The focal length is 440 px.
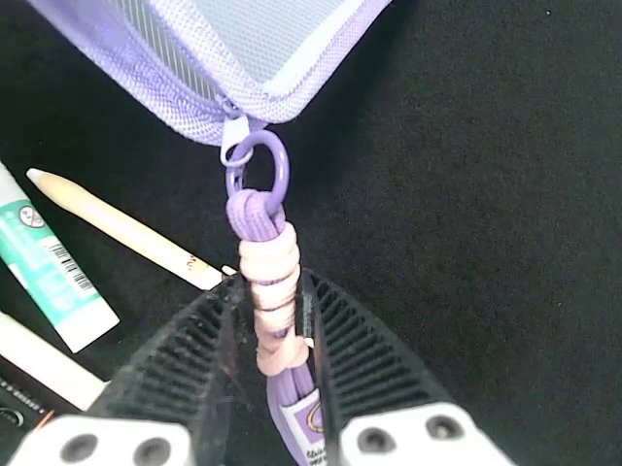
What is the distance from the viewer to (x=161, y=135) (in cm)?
19.7

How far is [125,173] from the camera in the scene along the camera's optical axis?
0.19 meters

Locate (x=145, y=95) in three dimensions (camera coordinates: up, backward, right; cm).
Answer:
(4.6, -14.6, -5.7)

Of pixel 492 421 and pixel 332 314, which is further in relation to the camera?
pixel 492 421

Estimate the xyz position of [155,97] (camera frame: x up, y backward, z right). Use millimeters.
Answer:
(45, -146, -54)

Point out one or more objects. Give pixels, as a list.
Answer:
- zip cord (265, 261)

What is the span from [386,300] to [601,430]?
14.8cm

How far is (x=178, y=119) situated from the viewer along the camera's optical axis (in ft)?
0.49

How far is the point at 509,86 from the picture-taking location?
252 mm

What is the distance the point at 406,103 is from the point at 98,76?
0.490 ft

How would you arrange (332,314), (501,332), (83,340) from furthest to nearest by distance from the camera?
(501,332)
(83,340)
(332,314)

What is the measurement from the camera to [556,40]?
0.27 meters

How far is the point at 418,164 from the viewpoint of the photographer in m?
0.23

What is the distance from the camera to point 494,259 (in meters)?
0.24

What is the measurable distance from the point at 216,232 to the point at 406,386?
0.429 feet

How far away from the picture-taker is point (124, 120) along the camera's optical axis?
0.636 feet

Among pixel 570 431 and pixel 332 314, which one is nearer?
pixel 332 314
